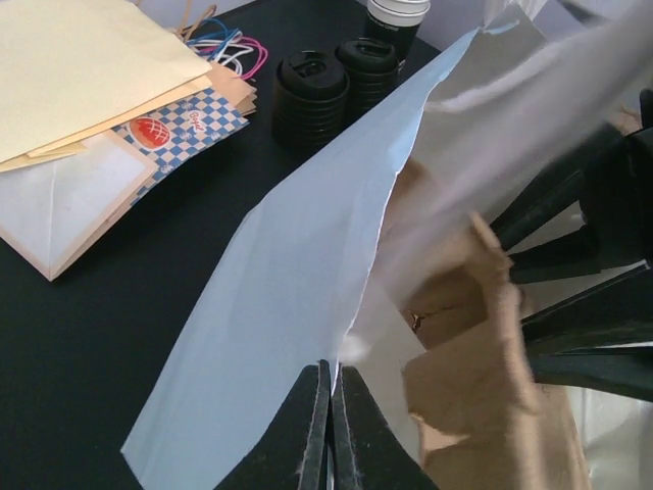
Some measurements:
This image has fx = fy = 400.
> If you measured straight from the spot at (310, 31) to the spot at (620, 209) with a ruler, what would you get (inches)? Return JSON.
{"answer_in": 25.0}
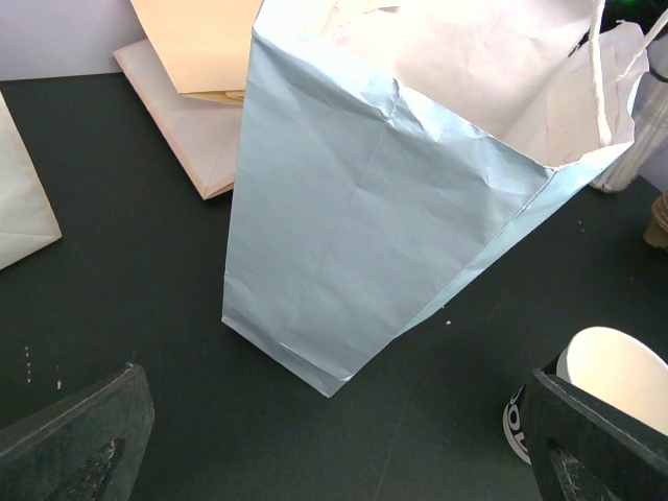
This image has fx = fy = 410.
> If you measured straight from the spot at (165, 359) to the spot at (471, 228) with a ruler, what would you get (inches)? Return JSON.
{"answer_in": 10.7}
